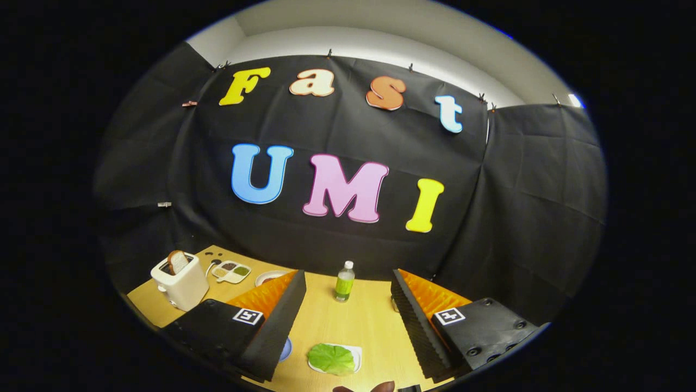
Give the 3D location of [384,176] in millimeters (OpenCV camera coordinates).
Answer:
(141, -139, 797)

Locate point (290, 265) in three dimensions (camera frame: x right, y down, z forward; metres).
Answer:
(-0.324, 0.372, 0.831)

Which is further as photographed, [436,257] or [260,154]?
[436,257]

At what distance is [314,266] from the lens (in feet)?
2.75

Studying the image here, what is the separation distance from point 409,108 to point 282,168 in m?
0.72

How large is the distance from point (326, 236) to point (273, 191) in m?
0.35

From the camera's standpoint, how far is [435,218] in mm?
850

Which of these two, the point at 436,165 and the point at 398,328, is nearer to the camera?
the point at 398,328

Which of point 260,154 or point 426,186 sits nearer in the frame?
point 260,154

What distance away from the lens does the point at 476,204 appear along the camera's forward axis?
2.725 ft

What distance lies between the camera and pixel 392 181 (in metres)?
0.80

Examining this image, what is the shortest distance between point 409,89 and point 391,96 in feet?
0.44

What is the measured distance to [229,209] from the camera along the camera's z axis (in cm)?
76.8

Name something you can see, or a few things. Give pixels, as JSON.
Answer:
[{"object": "white tray", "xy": [356, 356]}]

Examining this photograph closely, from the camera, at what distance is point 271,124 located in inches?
28.48

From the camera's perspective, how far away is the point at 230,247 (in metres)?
0.81

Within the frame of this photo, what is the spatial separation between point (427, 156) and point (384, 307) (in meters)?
0.80

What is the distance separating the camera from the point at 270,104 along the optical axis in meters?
0.71
